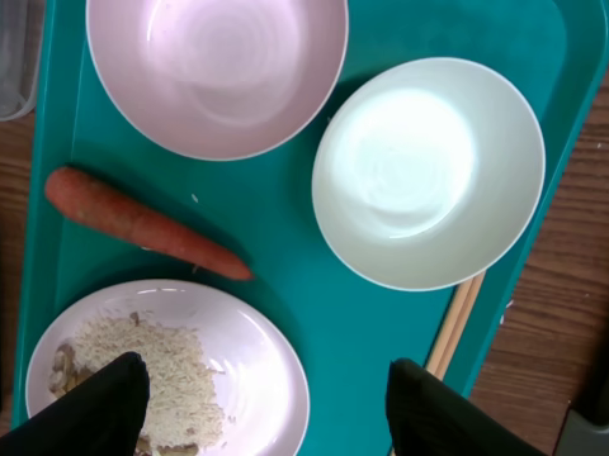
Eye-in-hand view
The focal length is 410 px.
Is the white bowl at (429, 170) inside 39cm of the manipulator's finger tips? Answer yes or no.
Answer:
Yes.
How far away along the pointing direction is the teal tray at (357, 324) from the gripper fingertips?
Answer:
Roughly 15cm ahead of the tips.
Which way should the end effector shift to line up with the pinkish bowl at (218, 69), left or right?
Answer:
Hmm, left.
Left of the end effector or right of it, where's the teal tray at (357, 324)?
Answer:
Right for the teal tray at (357, 324).
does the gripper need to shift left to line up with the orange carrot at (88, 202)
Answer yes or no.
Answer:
Yes.
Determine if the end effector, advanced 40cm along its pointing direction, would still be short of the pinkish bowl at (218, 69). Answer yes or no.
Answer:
No.
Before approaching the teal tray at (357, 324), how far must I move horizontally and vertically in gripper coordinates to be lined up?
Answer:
Shift 6cm right and 11cm down.
